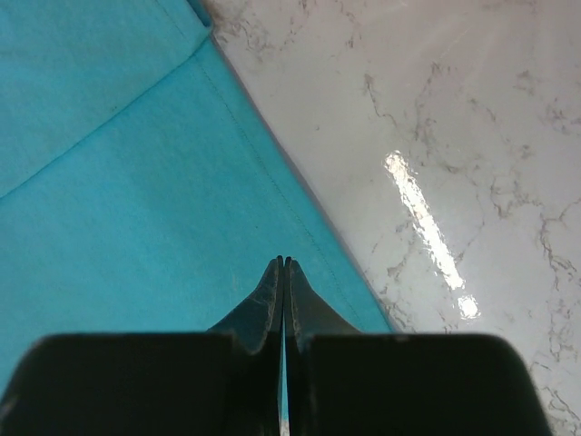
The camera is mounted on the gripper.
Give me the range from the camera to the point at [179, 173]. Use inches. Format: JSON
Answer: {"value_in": 7.9}
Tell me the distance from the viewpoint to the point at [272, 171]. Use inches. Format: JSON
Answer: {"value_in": 7.5}
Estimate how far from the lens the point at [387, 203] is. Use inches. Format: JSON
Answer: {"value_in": 7.3}
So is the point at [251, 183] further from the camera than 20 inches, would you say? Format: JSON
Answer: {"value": false}
